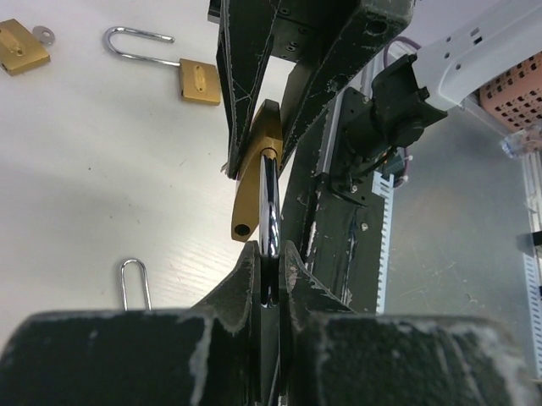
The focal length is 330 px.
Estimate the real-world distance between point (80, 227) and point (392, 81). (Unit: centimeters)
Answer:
About 36.7 centimeters.
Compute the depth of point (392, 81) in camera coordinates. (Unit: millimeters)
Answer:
Point (392, 81) sits about 387 millimeters away.
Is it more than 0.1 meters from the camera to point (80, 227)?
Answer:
yes
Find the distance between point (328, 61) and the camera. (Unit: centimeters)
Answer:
Estimated at 13.9 centimeters.
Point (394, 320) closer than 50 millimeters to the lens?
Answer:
yes
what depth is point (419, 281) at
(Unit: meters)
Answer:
It's roughly 0.476 meters from the lens.
